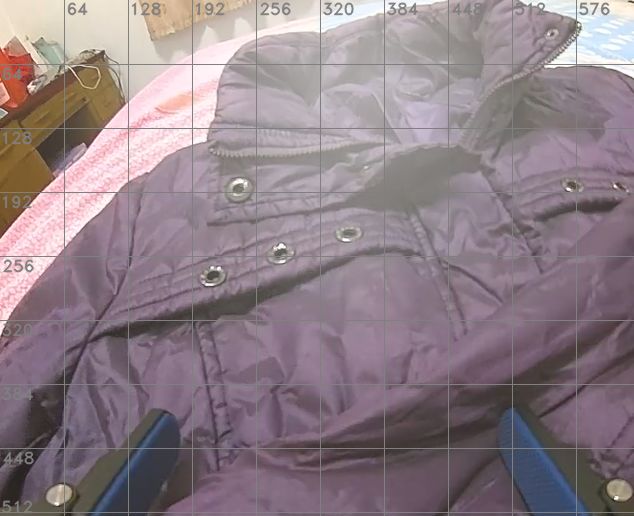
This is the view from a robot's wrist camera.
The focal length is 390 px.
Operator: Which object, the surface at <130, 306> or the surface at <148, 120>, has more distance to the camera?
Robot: the surface at <148, 120>
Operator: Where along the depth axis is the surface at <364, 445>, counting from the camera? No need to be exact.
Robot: 9cm
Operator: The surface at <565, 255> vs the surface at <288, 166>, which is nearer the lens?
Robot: the surface at <565, 255>
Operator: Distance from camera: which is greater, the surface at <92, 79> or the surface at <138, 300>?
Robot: the surface at <92, 79>
